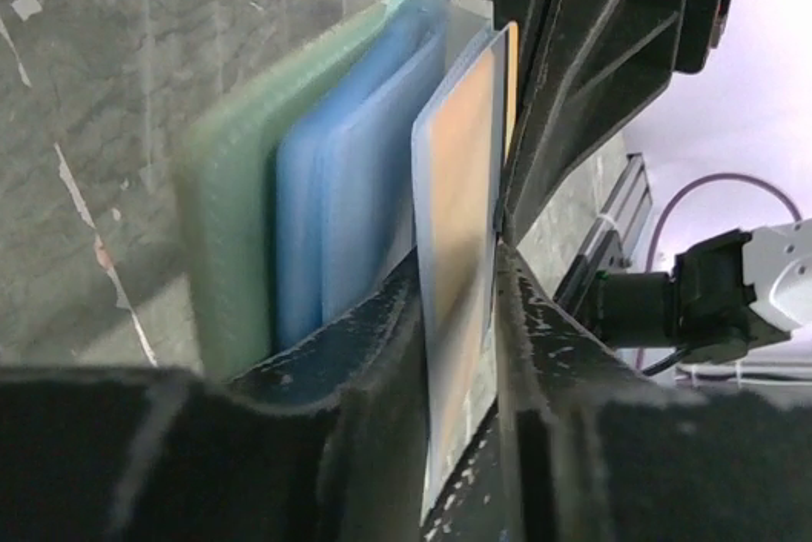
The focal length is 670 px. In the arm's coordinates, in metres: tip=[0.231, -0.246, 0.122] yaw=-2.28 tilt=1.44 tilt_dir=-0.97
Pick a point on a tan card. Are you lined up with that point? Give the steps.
Tan card: pixel (461, 189)
Spot straight below the gripper: (140, 296)
Offset right in the picture: about -0.023 m (as if seen from straight overhead; perspective puts the point's pixel right of the landing spot)
Offset up in the picture: about 0.007 m
Picture right, in the arm's axes = (cos(yaw), sin(yaw)) = (cos(-2.28), sin(-2.28)) = (-0.651, -0.759)
Picture up, in the arm's axes = (-sin(yaw), cos(yaw)) = (0.759, -0.651)
Move = offset right * picture right + offset up * picture up = -0.023 * (-0.651, -0.759) + 0.007 * (0.759, -0.651) = (0.020, 0.013) m
Target = tip + move = (0.231, -0.246) + (0.020, 0.013) = (0.251, -0.233) m
Length of the move = sqrt(0.020^2 + 0.013^2) = 0.024 m
Lined up (within 0.02 m)? 0.024 >= 0.02, so no
